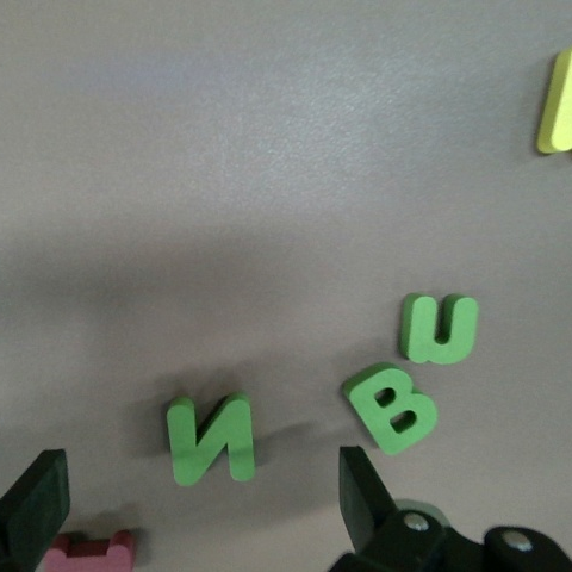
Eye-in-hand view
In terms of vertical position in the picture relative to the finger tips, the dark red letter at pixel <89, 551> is further down.
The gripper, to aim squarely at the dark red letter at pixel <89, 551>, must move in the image down.
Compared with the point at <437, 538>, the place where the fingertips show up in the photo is higher.
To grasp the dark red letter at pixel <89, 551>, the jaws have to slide left.
